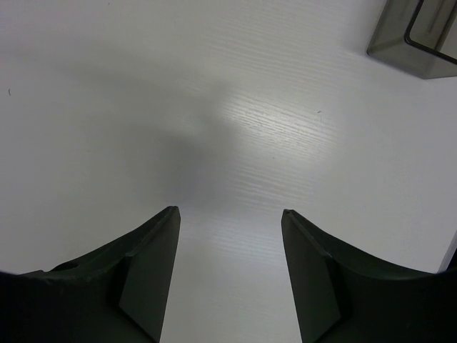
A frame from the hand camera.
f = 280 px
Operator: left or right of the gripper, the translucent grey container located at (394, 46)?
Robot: right
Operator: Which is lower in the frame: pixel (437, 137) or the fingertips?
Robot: the fingertips
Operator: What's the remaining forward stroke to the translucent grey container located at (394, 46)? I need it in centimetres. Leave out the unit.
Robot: 14
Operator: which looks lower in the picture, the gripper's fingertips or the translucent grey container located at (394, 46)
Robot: the gripper's fingertips
